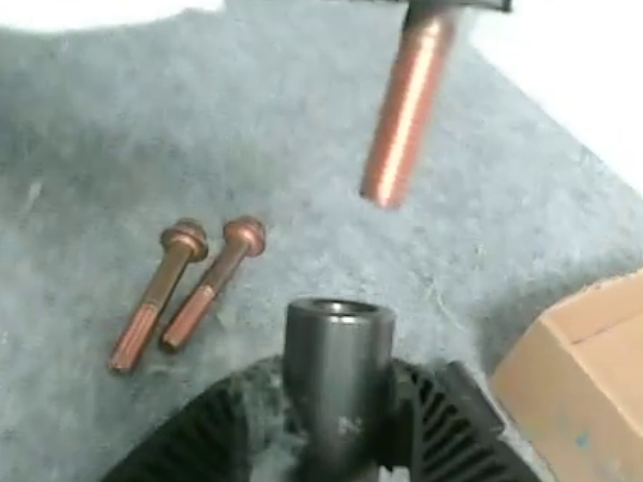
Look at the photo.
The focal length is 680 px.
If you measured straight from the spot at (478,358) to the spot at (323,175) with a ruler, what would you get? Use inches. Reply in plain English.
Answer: Roughly 5.2 in in a straight line.
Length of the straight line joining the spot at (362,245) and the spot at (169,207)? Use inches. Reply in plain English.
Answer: I get 3.8 in.
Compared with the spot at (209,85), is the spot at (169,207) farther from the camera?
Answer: No
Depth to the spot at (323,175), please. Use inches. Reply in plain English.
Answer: That's 14.9 in.
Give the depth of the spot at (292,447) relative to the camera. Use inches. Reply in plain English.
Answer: The spot at (292,447) sits about 4.3 in away.
